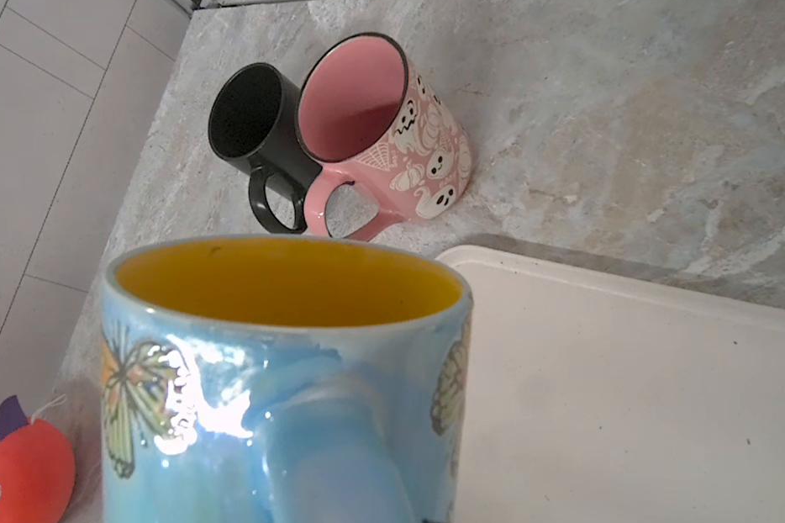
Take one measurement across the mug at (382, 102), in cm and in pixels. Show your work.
Actual size ≈ 12.7 cm
Edges: (377, 34), (391, 223)
Size in the image = √((391 − 377)² + (223 − 34)²) = 190 px
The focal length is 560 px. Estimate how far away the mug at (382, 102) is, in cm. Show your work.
Distance = focal length × actual size ÷ size in the image = 560 × 12.7 ÷ 190 = 37.4 cm
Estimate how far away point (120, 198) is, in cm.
74.1
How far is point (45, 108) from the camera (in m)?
0.649
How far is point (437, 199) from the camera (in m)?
0.415
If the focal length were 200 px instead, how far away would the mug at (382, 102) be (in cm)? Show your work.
Distance = focal length × actual size ÷ size in the image = 200 × 12.7 ÷ 190 = 13.4 cm
